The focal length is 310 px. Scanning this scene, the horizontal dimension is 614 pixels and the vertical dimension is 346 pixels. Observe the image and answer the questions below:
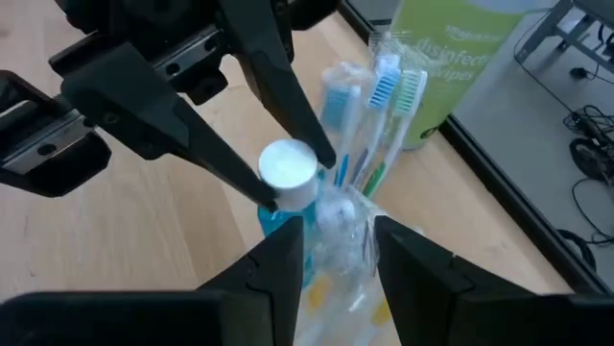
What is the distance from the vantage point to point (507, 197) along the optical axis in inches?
14.29

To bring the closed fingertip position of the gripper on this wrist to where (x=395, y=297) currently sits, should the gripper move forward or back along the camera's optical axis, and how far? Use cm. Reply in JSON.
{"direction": "back", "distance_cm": 2.4}

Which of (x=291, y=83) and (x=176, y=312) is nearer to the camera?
(x=176, y=312)

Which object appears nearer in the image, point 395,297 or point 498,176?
point 395,297

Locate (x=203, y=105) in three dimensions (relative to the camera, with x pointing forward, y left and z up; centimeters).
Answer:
(37.3, 12.7, 8.3)

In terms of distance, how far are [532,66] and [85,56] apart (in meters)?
2.92

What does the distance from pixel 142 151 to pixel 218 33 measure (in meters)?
0.06

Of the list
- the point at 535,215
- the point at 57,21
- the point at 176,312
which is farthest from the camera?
the point at 57,21

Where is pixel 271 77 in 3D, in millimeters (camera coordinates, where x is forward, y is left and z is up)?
(120, 15, 37)

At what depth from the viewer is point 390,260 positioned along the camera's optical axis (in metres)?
0.09

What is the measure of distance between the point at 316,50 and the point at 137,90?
16.10 inches

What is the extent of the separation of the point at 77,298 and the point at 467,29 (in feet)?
0.97

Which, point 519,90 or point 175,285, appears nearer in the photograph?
point 175,285

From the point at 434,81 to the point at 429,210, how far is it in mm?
141

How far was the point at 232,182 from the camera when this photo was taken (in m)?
0.11

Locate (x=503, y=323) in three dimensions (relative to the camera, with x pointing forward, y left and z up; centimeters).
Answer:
(4.5, -2.9, -2.2)

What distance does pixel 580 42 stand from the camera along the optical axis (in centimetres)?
220.5

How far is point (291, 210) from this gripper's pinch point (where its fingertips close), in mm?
22

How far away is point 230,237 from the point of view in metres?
0.29

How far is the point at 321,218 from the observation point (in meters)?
0.13

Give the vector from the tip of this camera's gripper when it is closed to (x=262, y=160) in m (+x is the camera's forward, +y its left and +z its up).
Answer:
(0.011, 0.028, 0.024)

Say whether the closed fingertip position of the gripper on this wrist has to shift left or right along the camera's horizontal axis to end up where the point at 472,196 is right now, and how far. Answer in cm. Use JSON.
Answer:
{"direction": "right", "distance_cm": 18.5}

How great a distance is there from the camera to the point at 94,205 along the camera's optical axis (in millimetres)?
281

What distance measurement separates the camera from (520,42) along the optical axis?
2498 mm

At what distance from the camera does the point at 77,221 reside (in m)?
0.27

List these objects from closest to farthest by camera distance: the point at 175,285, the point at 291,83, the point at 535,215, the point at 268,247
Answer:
the point at 268,247 → the point at 291,83 → the point at 175,285 → the point at 535,215

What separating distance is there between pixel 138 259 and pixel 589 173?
7.392 feet
